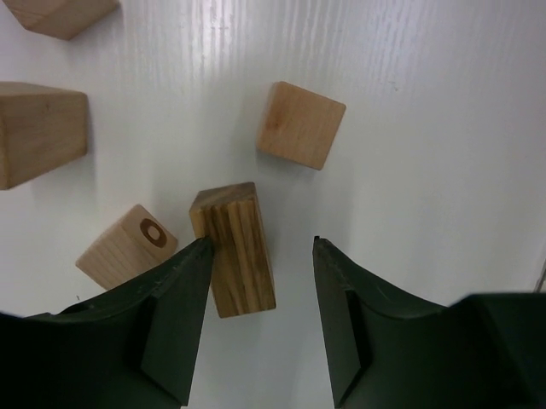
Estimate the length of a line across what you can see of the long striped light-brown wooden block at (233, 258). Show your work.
True span ≈ 6.3 cm
Edge pixels: (220, 187), (244, 313)
Span in the image = √((244 - 220)² + (313 - 187)²) = 128 px
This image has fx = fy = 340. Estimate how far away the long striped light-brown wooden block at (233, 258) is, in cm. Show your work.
Distance = focal length × true span / span in the image = 340 × 6.3 / 128 = 16.7 cm
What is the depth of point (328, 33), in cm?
15.5
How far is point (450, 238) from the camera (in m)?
0.196
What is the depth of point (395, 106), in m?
0.169
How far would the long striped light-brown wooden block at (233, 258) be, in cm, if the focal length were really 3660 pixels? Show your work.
Distance = focal length × true span / span in the image = 3660 × 6.3 / 128 = 180.1 cm
